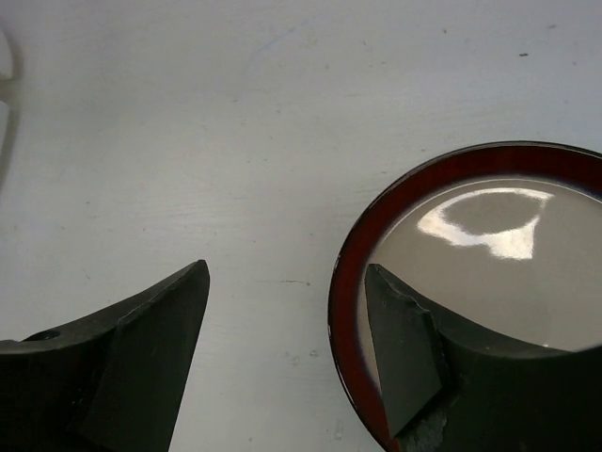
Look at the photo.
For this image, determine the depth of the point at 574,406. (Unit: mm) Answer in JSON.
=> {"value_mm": 41}
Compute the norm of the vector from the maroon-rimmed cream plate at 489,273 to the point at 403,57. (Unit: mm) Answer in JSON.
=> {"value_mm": 152}
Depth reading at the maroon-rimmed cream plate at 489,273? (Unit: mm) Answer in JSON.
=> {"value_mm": 216}
